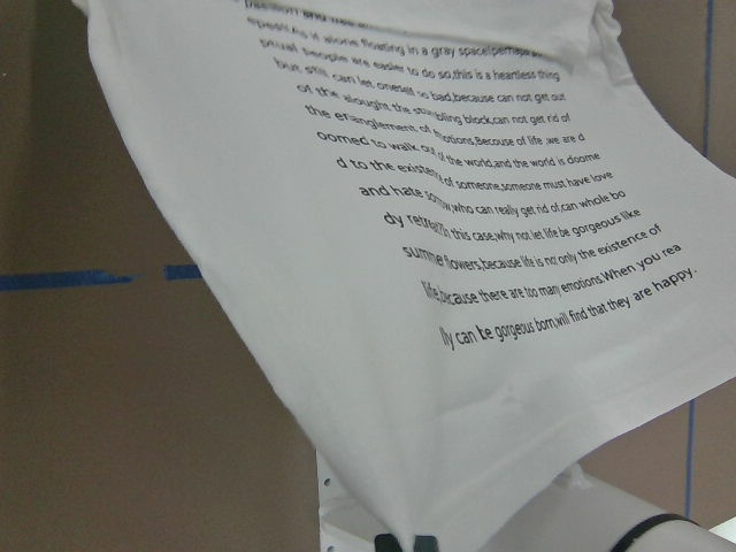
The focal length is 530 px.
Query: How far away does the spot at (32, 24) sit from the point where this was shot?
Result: 33.6 centimetres.
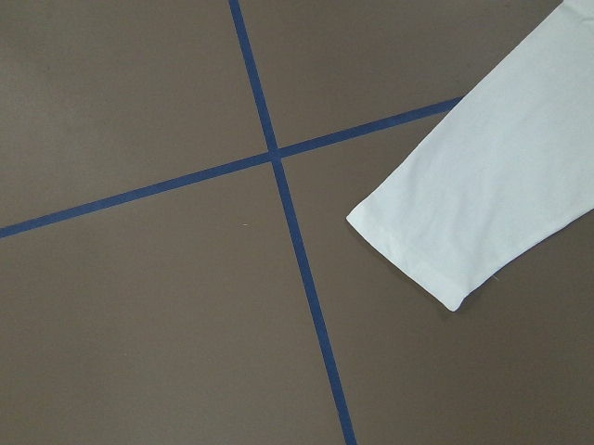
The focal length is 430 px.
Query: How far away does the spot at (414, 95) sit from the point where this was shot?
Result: 41.9 centimetres.
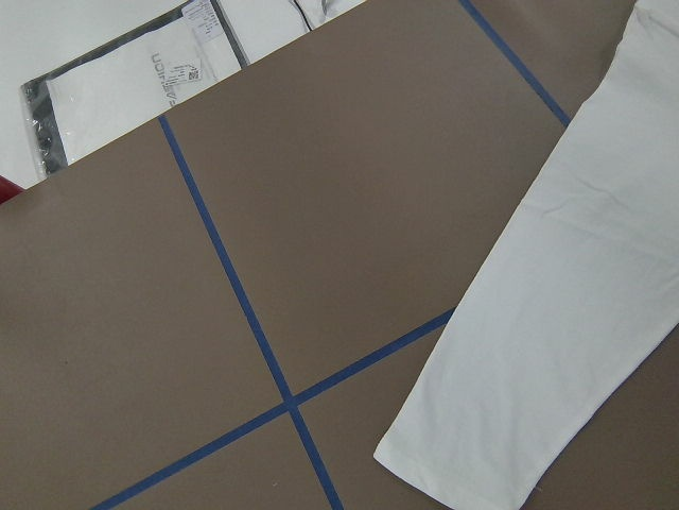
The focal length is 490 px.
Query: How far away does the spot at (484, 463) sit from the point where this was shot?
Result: 44.6 centimetres.
